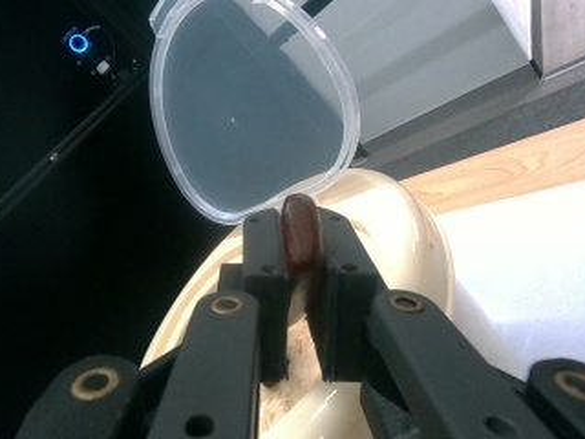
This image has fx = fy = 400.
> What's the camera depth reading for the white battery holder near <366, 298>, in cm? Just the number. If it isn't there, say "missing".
missing
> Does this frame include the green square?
No
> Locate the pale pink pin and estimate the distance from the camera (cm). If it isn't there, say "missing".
missing
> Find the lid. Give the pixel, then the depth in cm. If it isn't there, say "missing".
<253, 110>, 22.3 centimetres
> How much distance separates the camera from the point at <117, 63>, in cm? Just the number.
131.5
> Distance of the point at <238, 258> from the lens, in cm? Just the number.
26.7
